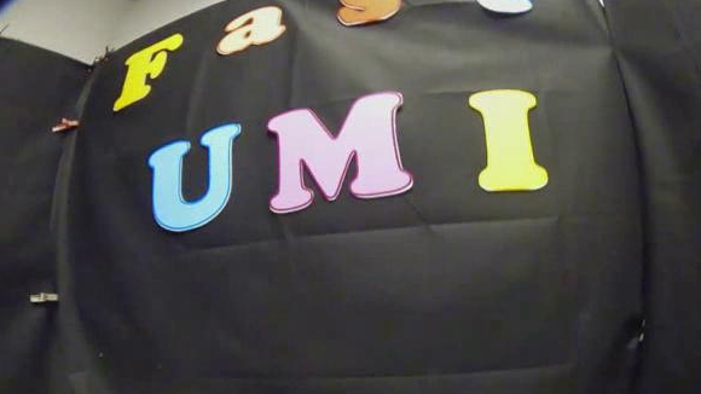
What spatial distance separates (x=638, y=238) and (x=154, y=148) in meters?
1.427

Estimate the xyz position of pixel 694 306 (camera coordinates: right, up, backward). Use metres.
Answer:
(0.725, -0.217, -0.579)

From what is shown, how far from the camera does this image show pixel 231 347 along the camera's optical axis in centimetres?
93.7

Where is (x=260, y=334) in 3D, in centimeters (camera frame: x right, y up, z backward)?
(-24.0, -37.3, -92.5)

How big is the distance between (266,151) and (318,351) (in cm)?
60.2

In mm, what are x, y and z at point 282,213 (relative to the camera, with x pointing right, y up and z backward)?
(-171, -40, -992)

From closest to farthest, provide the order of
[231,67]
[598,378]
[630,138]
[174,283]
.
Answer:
[598,378]
[630,138]
[174,283]
[231,67]

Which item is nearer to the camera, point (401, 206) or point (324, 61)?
point (401, 206)

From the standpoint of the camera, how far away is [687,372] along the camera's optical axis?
21.59 inches

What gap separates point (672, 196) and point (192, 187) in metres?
1.231

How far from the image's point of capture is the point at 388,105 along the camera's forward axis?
1009mm

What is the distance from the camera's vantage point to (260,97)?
1.120m

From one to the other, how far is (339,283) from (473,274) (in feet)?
1.023

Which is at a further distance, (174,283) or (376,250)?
(174,283)

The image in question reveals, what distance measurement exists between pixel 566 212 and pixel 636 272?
10.14 inches

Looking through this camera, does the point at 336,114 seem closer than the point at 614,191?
No

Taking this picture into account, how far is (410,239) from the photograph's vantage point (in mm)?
894

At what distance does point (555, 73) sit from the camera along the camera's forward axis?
37.01 inches

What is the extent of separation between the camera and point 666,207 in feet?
2.344

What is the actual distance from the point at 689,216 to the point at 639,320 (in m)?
0.348

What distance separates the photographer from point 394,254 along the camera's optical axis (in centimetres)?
89.3

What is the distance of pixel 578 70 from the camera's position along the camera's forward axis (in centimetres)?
92.8

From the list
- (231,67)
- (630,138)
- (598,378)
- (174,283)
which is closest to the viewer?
(598,378)
